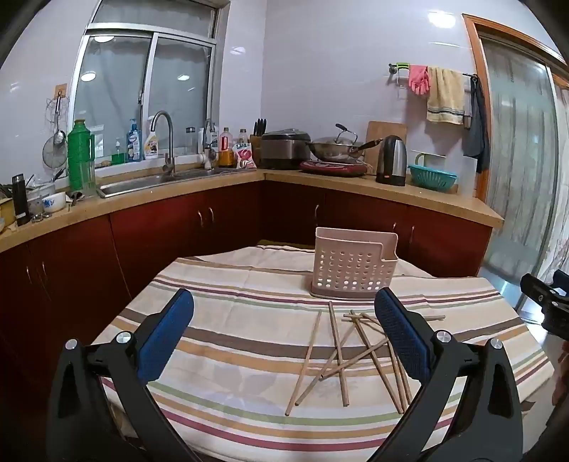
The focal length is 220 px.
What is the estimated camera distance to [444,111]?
2.714ft

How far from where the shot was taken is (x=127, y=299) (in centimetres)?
64.6

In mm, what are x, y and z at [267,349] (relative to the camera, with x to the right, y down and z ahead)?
(-30, 203, 330)

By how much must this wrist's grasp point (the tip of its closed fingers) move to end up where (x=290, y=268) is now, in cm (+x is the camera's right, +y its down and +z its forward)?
(1.5, 7.3, 47.1)

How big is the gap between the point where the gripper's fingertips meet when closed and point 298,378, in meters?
0.24

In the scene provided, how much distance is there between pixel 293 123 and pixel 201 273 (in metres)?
1.41

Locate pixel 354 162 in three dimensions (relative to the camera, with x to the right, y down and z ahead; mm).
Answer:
(372, -362, 1098)

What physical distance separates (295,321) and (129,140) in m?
1.26

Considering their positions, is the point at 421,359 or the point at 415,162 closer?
the point at 421,359

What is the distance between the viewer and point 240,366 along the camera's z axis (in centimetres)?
29.2

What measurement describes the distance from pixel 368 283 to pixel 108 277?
0.81 metres

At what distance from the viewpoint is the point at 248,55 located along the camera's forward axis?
55.01 inches

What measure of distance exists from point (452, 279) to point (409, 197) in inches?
13.54

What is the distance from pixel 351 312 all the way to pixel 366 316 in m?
0.03

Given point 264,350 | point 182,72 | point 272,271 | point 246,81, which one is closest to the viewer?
point 264,350

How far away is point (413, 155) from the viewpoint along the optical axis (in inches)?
38.41

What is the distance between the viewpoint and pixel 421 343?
0.06m

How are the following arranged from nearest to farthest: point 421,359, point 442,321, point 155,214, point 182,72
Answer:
point 421,359
point 442,321
point 155,214
point 182,72

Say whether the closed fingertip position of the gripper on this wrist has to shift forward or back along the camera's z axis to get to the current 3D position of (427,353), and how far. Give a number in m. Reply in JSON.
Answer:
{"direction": "back", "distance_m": 0.071}

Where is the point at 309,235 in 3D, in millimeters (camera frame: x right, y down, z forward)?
(118, 26, 1053)

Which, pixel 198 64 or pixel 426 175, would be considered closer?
pixel 426 175

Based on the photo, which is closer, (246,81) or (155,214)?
(155,214)

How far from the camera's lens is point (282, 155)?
1.19 metres

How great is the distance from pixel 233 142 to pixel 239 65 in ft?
2.46

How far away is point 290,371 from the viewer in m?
0.29

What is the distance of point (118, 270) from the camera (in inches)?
23.79

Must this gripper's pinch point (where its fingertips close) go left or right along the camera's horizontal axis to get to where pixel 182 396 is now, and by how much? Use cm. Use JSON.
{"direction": "left", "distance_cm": 14.9}
